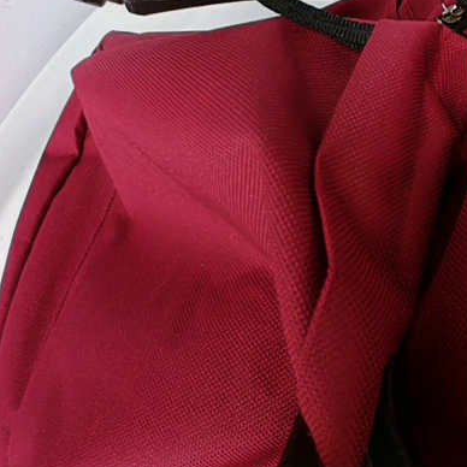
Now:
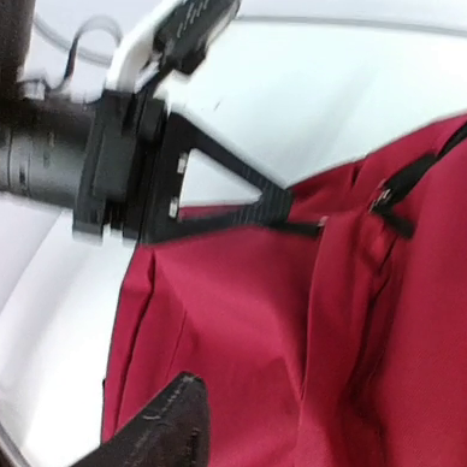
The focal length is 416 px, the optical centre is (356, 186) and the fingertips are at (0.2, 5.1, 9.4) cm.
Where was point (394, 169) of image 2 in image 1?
out of view
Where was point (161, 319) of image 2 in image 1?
[82, 198]
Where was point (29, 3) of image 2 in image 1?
out of view
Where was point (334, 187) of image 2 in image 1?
[369, 12]
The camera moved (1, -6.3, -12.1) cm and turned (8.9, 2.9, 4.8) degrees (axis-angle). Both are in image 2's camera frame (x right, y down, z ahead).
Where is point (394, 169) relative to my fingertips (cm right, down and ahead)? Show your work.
In image 1: out of view, so can't triangulate
Depth ≈ 30.0 cm
Right of the camera = (x - centre x) × depth / focal length = (394 - 356) × 30.0 / 416 = 2.7 cm
Down from the camera = (y - centre y) × depth / focal length = (169 - 186) × 30.0 / 416 = -1.2 cm
Offset = (right, down, depth) - fingertips = (2.7, -1.2, 30.0) - (0.2, 5.1, 9.4) = (2.5, -6.3, 20.6) cm
Between the fingers? no
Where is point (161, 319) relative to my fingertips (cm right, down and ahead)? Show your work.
In image 1: (82, 198)
Lens distortion: significant, but it mostly cancels in the depth
With the camera's turn undone = (82, 198) rotated by (-8.9, -2.9, -4.8) degrees = (49, 290)
Parallax in x = 49 - 161 = -112 px
Pixels from centre = 49 - 356 = -307 px
Depth = (focal length × move right - pixels from centre × move ahead) / parallax = (416 × 1 - (-307) × (-12.1)) / (-112) = (416 - 3714.7) / (-112) = -3298.7 / (-112) = 29.5 cm
Right of the camera ≈ -15.5 cm
Down from the camera ≈ 10.6 cm
Offset = (right, down, depth) - fingertips = (-15.5, 10.6, 29.5) - (0.2, 5.1, 9.4) = (-15.7, 5.5, 20.1) cm
Between the fingers? no
